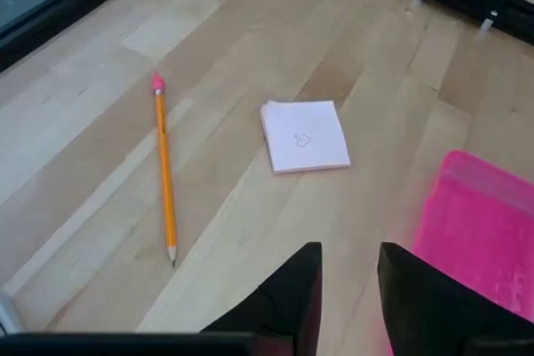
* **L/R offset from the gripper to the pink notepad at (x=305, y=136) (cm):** left: 2.1
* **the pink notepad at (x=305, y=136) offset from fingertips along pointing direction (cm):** 27.2
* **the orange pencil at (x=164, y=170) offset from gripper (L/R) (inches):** left: 5.5
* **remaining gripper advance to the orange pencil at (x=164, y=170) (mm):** 215
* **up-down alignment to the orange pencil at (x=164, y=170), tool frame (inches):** down: 1.3
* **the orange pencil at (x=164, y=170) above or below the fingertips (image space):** above
